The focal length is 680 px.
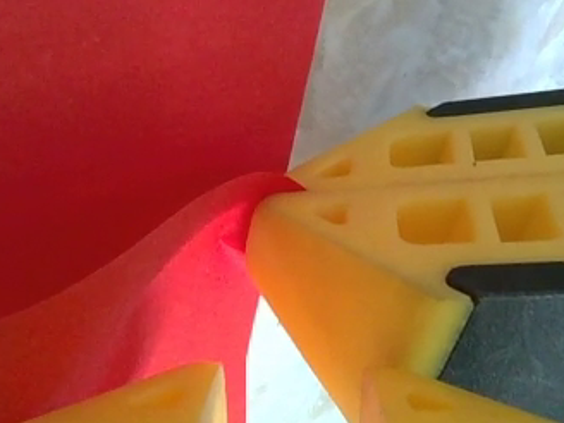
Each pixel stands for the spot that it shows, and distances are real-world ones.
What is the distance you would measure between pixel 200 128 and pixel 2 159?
0.104 feet

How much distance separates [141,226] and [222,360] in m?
0.043

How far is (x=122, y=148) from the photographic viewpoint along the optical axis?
3.59 inches

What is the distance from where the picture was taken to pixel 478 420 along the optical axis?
0.076 meters

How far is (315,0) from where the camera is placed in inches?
4.26

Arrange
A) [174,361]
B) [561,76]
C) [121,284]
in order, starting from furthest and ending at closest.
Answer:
[561,76]
[174,361]
[121,284]

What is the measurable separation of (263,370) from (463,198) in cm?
8.1

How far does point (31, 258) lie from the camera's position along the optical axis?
0.087m

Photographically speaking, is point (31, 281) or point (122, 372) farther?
point (122, 372)

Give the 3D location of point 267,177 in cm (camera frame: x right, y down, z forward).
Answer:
(-0.2, -0.5, 10.5)

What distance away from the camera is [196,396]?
0.269 ft

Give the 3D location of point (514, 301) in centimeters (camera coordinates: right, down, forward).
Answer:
(2.6, 1.0, 7.7)

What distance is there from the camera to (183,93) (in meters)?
0.095

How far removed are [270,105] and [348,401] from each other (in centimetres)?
4.8

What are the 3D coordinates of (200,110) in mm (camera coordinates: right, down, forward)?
(-12, -15, 99)

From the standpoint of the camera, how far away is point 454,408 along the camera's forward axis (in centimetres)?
7.8

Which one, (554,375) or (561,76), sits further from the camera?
(561,76)

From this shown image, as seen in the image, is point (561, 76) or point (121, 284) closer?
point (121, 284)

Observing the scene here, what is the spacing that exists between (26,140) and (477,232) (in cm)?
5.7

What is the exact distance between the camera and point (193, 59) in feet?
0.307

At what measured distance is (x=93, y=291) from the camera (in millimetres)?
97

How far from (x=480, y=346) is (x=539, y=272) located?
1.1 cm

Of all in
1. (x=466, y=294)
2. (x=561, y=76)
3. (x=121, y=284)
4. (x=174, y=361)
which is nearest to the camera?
(x=466, y=294)
